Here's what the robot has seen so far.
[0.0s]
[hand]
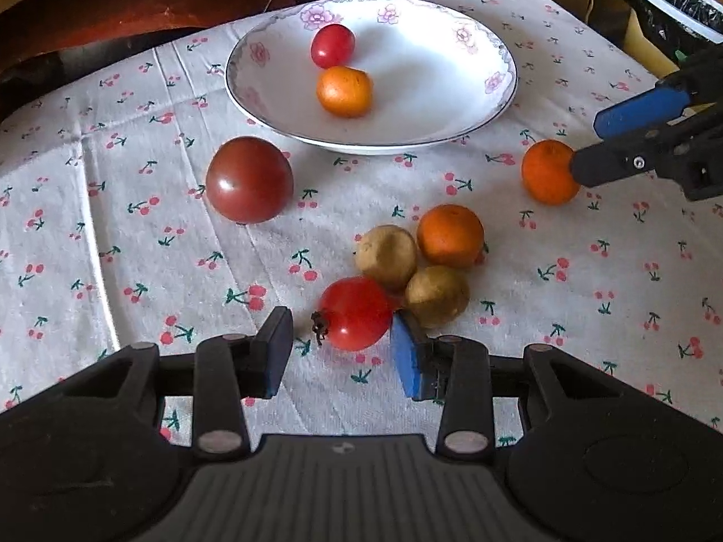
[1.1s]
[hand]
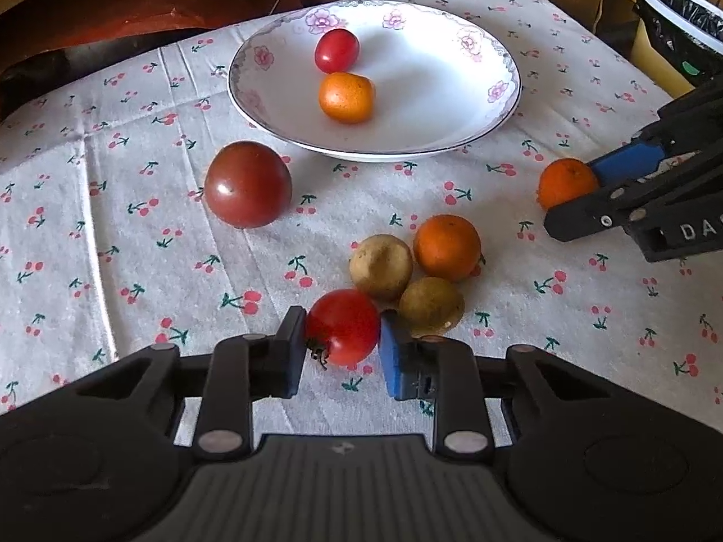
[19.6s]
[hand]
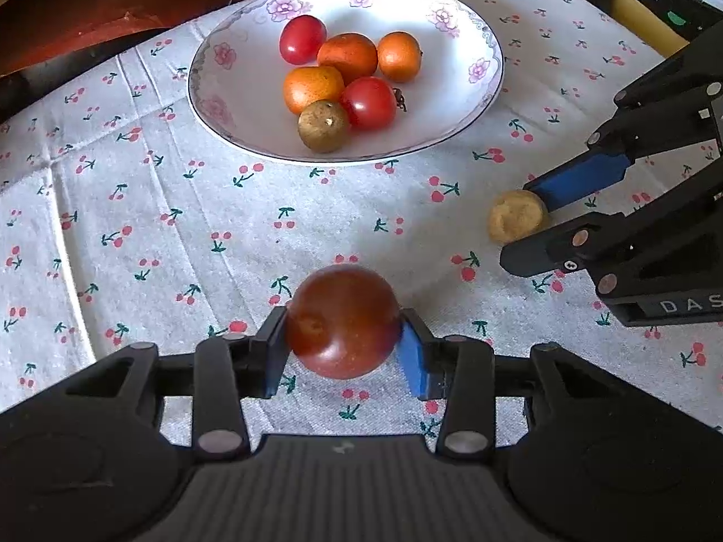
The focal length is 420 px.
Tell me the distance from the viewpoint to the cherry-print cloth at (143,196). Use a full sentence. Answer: The photo places the cherry-print cloth at (143,196) at a depth of 8.6 inches.
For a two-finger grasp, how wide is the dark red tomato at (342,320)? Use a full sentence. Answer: The real width of the dark red tomato at (342,320) is roughly 1.5 inches.
